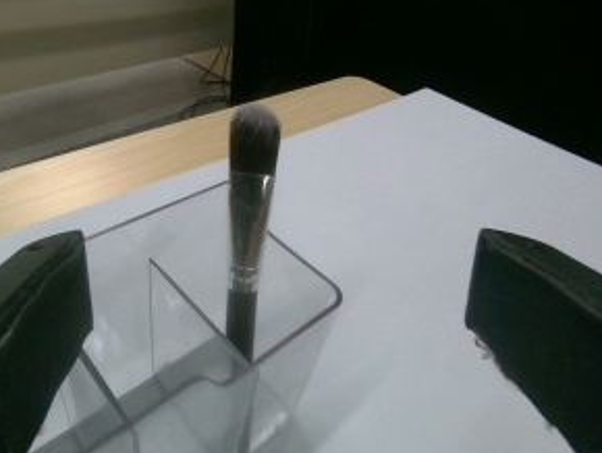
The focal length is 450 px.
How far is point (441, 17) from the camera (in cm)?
98.6
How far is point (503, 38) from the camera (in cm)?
89.4
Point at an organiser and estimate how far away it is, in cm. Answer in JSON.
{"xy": [165, 406], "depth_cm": 10.6}
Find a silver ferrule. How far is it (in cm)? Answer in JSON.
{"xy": [252, 185], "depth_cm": 16.3}
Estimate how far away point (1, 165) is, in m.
1.42
